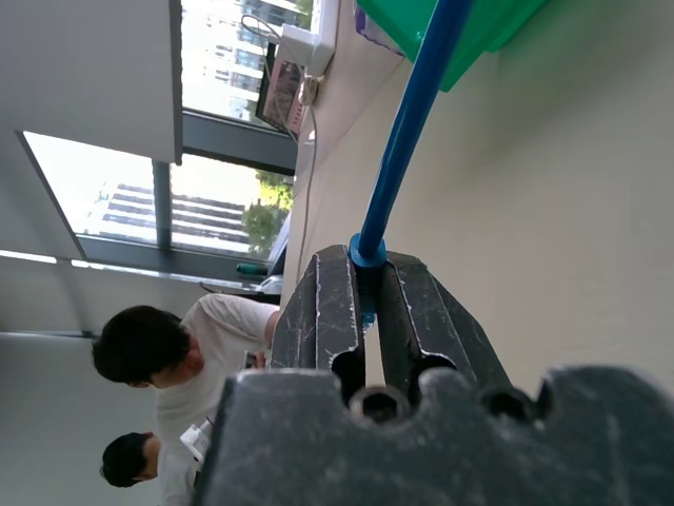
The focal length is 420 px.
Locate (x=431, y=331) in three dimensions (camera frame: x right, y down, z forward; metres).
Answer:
(0.016, 0.013, 0.067)

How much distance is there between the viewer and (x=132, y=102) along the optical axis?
1017mm

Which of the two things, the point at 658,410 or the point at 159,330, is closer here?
the point at 658,410

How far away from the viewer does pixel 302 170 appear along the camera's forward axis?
2.306 feet

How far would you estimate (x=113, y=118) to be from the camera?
1056mm

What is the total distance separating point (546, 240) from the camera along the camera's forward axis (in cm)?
17.2

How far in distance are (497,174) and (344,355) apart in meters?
0.18

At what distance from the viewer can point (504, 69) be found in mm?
218

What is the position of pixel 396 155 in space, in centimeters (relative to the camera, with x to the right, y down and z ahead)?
(1.2, -1.8, 7.6)

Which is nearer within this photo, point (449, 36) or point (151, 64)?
point (449, 36)

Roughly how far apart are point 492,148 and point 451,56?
6.41 inches

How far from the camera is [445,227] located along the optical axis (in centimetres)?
24.5

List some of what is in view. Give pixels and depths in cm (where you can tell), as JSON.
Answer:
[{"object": "blue cable", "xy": [411, 117]}, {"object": "green bin", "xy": [474, 36], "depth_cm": 19.2}]

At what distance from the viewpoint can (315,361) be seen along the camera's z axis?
61 millimetres

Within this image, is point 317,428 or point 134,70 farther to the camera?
point 134,70

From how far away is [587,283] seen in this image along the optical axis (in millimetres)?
148

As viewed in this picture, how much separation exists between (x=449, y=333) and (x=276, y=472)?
0.04 meters

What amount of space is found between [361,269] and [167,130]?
1.19 metres
